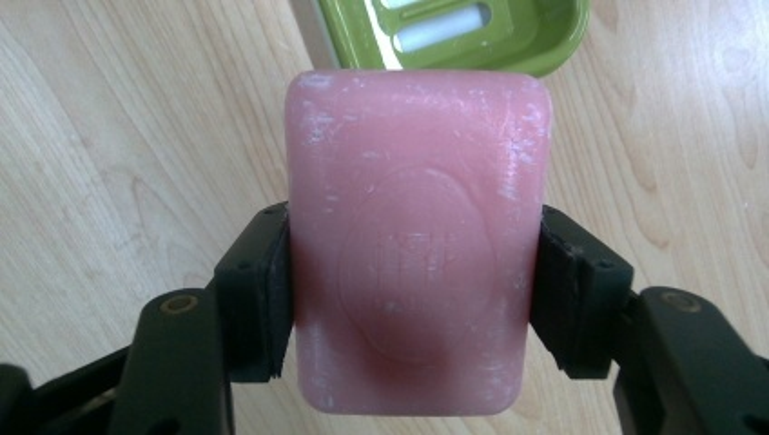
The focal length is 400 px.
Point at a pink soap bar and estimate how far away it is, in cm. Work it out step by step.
Pixel: (412, 236)
Edges: (291, 241), (536, 247)
Span in pixels = √((536 - 291)² + (247 - 241)²) = 245 px
Actual span ≈ 4.5 cm
Depth = focal length × actual span / span in pixels = 400 × 4.5 / 245 = 7.3 cm
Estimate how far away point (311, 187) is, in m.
0.069
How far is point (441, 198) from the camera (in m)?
0.066
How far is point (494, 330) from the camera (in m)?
0.073
